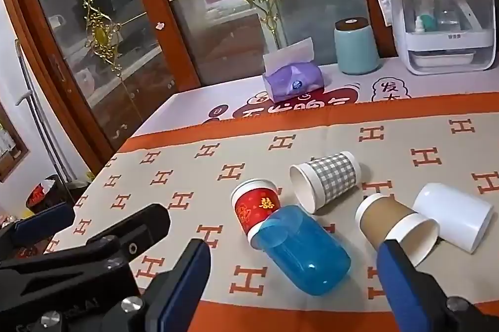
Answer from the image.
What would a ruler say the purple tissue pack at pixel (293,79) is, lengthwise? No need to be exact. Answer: 6 inches.
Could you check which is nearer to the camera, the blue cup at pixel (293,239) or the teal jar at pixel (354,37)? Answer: The blue cup.
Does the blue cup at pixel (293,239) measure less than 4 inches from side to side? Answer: Yes.
